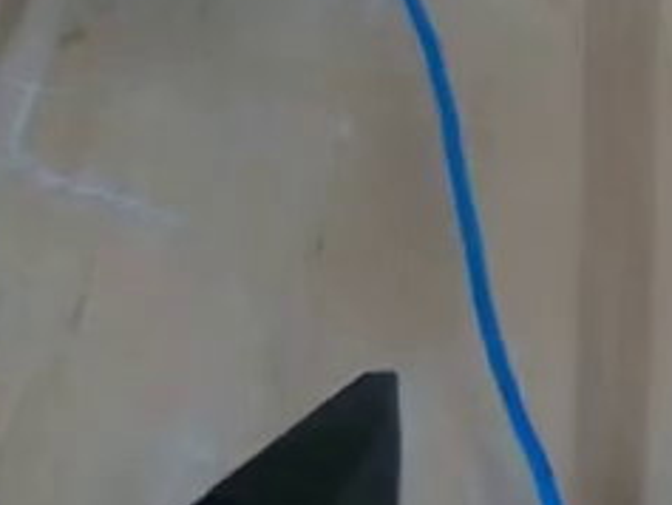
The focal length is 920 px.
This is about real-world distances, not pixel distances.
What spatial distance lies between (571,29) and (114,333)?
0.282 feet

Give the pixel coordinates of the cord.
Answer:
(466, 217)

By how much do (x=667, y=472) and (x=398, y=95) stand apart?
6.9 centimetres

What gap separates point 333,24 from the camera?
0.149 m

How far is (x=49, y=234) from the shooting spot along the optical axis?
134 mm

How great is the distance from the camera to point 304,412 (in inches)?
4.80

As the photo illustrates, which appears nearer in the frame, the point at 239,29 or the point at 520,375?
the point at 520,375

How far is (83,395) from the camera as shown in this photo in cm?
12.4

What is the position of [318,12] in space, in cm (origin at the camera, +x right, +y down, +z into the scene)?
(-0.2, -3.9, 15.0)

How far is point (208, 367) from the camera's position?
0.409 ft

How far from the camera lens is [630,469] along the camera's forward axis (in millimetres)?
117

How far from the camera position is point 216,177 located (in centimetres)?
13.7

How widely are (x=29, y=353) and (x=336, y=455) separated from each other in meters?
0.061

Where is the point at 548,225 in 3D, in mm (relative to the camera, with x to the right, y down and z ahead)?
(32, -4, 133)

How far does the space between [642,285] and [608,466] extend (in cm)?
2.7

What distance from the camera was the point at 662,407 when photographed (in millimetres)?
121

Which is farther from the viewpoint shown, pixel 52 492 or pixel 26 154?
pixel 26 154
